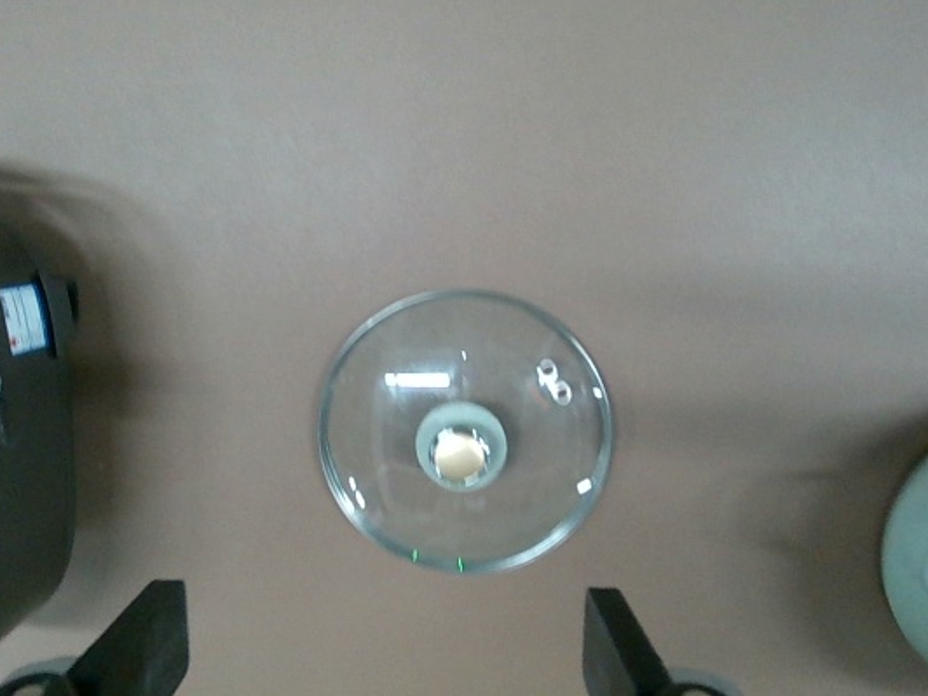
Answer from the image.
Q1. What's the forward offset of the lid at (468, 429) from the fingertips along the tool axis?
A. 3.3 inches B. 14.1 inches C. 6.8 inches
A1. B.

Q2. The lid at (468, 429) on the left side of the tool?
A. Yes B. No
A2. B.

